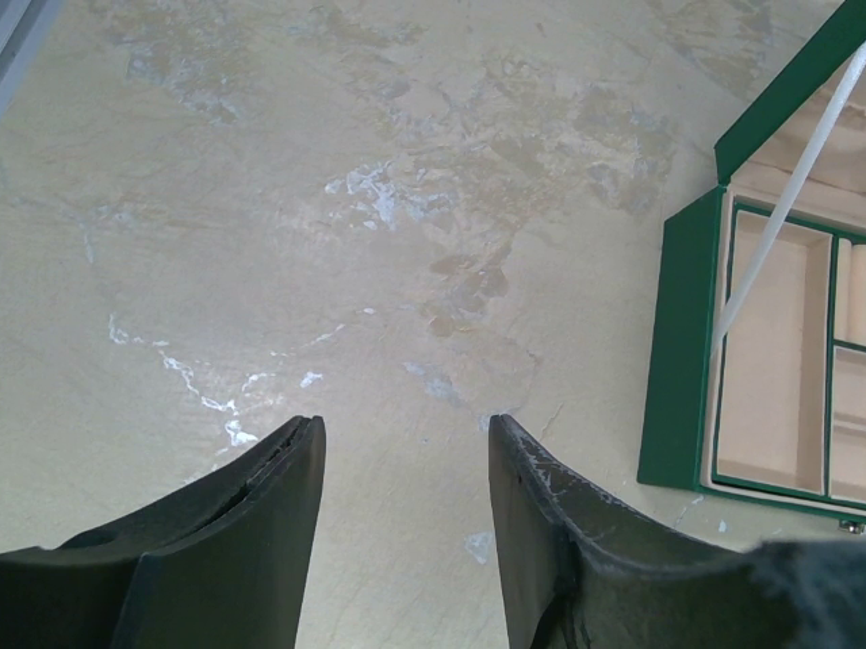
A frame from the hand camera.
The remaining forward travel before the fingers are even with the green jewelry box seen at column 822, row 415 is 0.093 metres.
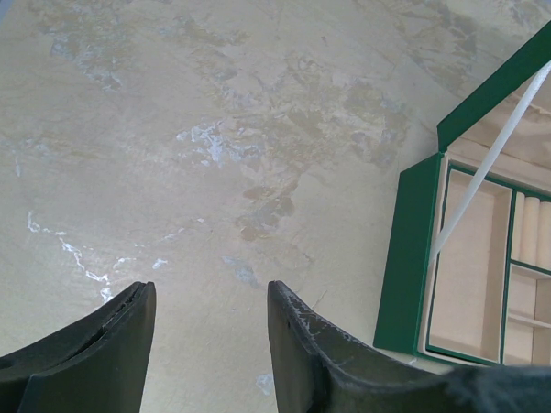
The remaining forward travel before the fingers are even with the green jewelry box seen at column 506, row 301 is 0.083 metres.
